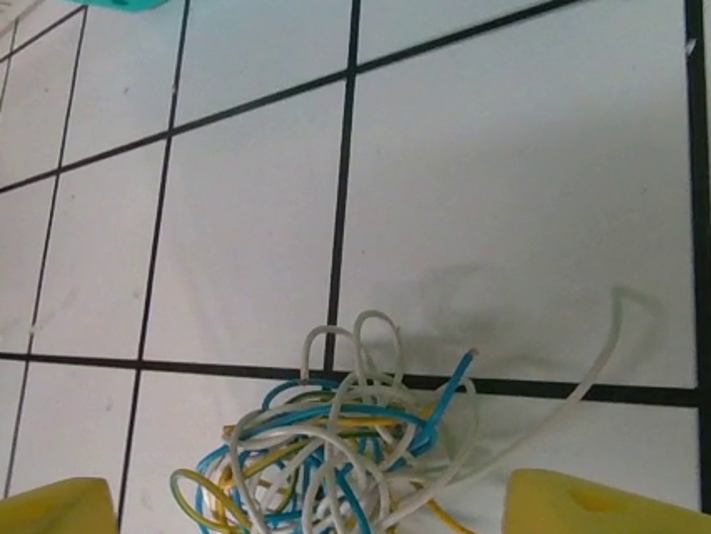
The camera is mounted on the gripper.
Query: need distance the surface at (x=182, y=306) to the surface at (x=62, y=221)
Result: 0.120 metres.
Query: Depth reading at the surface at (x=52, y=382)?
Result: 0.301 metres.
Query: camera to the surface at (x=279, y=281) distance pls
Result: 0.221 metres.
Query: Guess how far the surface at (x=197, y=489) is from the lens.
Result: 0.222 metres.
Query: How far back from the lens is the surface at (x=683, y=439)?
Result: 0.140 metres.
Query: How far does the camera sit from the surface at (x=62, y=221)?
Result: 0.327 metres.
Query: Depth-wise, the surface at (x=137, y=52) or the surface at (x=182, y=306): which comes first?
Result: The surface at (x=182, y=306).
